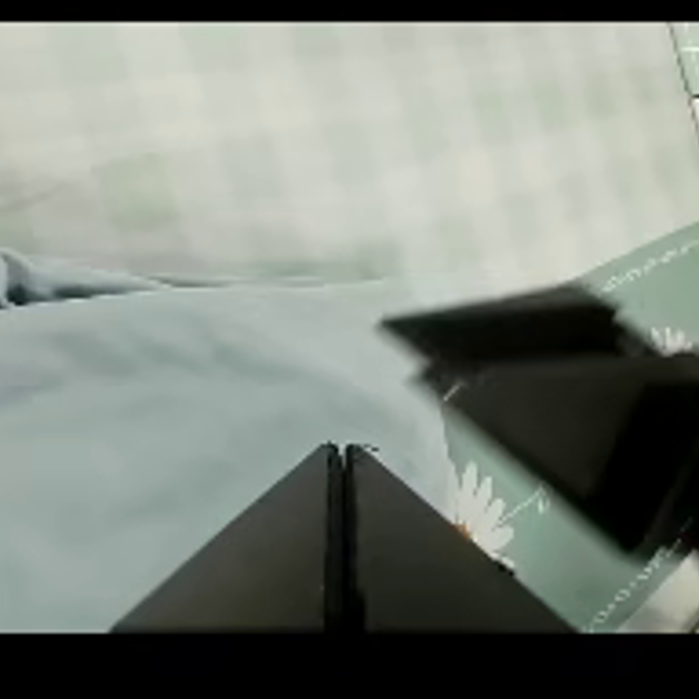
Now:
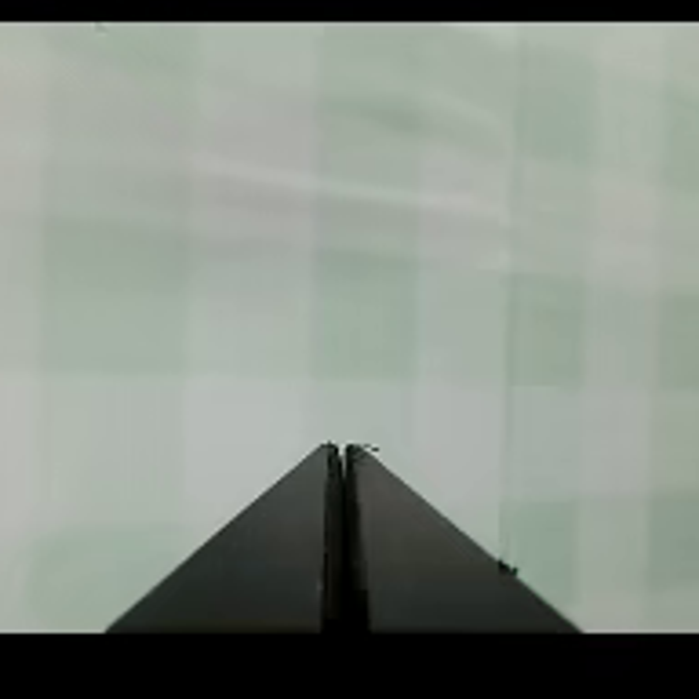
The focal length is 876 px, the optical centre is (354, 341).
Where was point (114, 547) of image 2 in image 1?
out of view
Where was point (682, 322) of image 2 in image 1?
[125, 186]
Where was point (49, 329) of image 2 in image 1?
out of view
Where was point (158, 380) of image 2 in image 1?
out of view
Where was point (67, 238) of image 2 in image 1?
out of view
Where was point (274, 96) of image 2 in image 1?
out of view
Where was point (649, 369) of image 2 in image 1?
[105, 231]
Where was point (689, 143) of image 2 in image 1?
[77, 46]
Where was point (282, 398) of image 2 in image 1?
out of view
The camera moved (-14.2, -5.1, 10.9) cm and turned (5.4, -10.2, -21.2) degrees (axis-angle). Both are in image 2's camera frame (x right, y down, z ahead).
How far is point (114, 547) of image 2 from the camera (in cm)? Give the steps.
Same point in image 1: out of view, so can't triangulate
Depth by eye ~ 23.2 cm
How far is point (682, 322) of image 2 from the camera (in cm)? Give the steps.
Same point in image 1: (125, 186)
Lens distortion: small
With the camera's turn undone = (125, 186) rotated by (-5.4, 10.2, 21.2) degrees = (338, 230)
Parallax in x = 338 - 682 = -344 px
Pixels from centre = 338 - 354 = -16 px
Depth = (focal length * move right - pixels from centre * move ahead) / parallax = (876 * (-14.2) - (-16) * 10.9) / (-344) = (-12439.2 - (-174.4)) / (-344) = -12264.8 / (-344) = 35.7 cm
